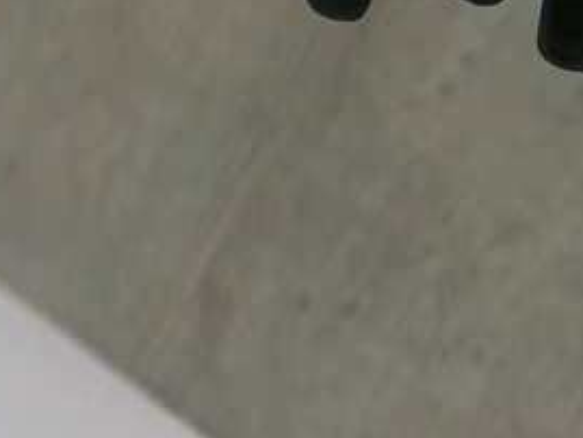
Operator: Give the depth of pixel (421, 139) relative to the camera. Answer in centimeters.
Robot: About 67.7 cm
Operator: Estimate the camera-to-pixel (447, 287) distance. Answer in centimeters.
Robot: About 66.7 cm
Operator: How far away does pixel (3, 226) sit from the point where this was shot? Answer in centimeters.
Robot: About 81.3 cm
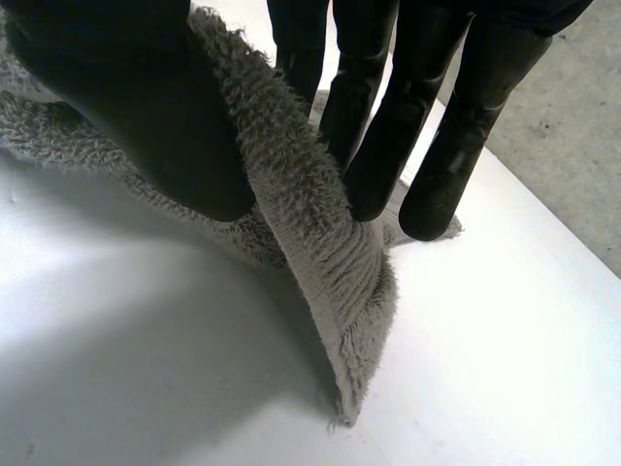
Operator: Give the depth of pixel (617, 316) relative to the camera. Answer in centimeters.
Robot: About 46.1 cm
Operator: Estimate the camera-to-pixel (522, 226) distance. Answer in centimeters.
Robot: About 48.0 cm
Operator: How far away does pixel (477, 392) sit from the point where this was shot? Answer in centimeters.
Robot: About 29.6 cm
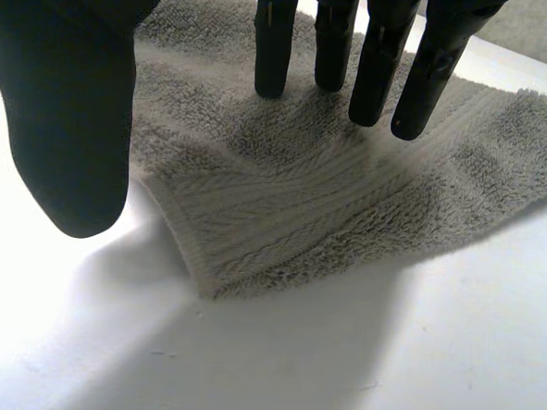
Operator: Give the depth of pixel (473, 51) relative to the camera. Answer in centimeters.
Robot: About 58.4 cm
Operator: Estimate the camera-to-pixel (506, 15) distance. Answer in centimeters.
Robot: About 60.8 cm
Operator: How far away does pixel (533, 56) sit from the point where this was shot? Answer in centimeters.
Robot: About 61.0 cm
